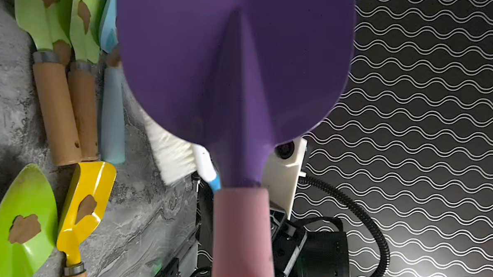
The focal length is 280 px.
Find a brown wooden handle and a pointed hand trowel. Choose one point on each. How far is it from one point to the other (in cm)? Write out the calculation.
Brown wooden handle: at (80, 77), depth ≈ 26.4 cm
Pointed hand trowel: at (20, 241), depth ≈ 23.4 cm
Difference across the image ≈ 14.2 cm
Depth difference = 26.4 - 23.4 = 3.0 cm
Straight-line distance = sqrt(difference across the image^2 + depth difference^2) = sqrt(14.2^2 + 3.0^2) = 14.5 cm
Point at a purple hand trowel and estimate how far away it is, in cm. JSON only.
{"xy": [235, 3], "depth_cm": 9.7}
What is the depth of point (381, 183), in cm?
77.7
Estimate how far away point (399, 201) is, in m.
0.776
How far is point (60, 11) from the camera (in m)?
0.246
